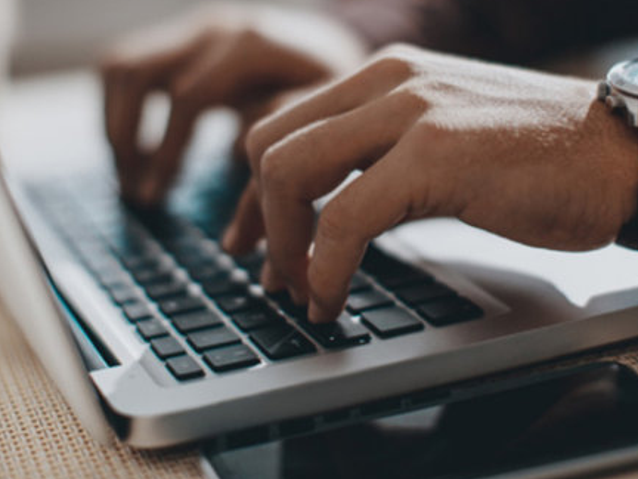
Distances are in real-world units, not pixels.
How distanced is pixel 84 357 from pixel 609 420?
0.21 m

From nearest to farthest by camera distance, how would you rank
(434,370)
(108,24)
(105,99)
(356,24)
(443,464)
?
(443,464), (434,370), (105,99), (356,24), (108,24)

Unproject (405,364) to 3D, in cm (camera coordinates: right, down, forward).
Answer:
(3, 5, 37)

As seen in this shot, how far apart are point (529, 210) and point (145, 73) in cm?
39

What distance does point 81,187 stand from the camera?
0.72 metres

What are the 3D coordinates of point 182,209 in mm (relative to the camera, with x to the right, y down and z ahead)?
(-90, -20, 637)

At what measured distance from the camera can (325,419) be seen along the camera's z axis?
0.37m

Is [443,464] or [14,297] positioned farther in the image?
[14,297]

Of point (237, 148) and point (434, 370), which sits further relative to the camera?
point (237, 148)

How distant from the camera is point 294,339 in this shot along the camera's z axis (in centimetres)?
40

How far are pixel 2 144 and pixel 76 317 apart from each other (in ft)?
1.39

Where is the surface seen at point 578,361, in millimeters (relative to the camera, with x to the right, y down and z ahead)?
(108, 51, 403)

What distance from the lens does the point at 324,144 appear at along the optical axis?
0.43 metres

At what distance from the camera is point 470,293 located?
439mm

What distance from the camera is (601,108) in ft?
1.45

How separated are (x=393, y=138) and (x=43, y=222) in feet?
0.96

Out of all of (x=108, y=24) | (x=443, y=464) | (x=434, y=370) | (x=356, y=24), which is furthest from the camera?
(x=108, y=24)

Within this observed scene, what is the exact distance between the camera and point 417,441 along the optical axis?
0.34m

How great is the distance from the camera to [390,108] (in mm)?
429

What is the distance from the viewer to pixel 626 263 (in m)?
0.45

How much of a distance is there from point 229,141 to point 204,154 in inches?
1.1

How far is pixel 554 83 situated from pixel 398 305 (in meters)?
0.14

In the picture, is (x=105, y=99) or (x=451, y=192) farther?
(x=105, y=99)
